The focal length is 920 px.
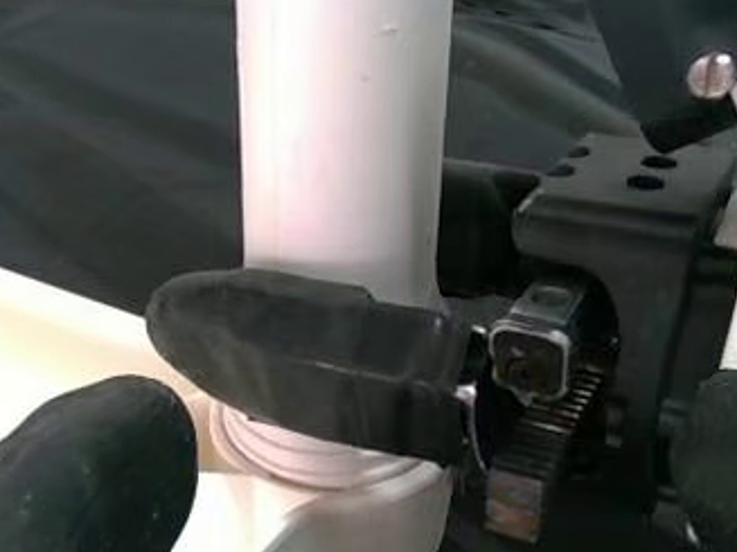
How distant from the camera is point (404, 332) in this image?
14.8cm

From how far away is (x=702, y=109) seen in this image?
5.10 inches

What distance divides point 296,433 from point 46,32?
0.390 metres

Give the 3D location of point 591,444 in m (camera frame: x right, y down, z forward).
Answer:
(0.037, 0.028, 0.150)

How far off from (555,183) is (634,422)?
0.133ft

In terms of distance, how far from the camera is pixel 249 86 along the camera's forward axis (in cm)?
17.3

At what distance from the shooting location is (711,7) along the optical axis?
0.388 ft

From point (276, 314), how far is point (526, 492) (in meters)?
0.053

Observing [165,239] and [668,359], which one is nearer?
[668,359]

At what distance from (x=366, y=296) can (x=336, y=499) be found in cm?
4.8

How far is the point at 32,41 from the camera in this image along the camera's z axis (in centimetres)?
48.2

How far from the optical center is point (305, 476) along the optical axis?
0.180 metres

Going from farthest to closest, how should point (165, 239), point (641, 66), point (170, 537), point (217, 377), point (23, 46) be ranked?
point (23, 46) > point (165, 239) > point (217, 377) > point (641, 66) > point (170, 537)

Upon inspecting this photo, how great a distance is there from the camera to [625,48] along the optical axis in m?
0.130

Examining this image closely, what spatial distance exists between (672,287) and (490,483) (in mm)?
41

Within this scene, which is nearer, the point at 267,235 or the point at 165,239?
the point at 267,235

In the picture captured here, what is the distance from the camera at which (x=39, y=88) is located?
0.433m

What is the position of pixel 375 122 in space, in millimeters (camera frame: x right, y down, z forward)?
(1, -27, 166)

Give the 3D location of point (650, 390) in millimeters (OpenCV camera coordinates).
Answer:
(44, 18, 142)

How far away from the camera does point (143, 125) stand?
40.4cm

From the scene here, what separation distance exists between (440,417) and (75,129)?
1.000ft

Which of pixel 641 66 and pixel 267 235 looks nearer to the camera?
pixel 641 66

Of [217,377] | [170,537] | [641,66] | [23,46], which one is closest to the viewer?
[170,537]
